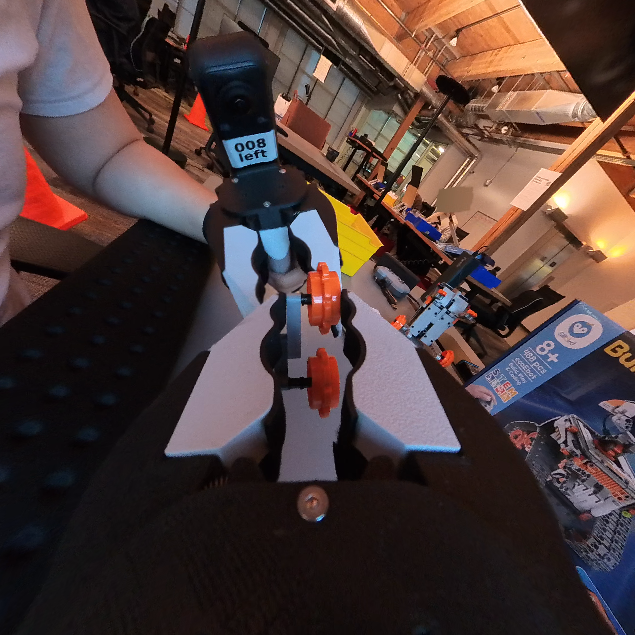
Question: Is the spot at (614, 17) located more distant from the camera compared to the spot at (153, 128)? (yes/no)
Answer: No

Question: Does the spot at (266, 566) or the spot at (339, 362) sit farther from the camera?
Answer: The spot at (339, 362)

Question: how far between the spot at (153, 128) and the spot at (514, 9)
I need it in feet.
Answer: About 15.8 feet

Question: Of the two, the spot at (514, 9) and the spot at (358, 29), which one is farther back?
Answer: The spot at (358, 29)

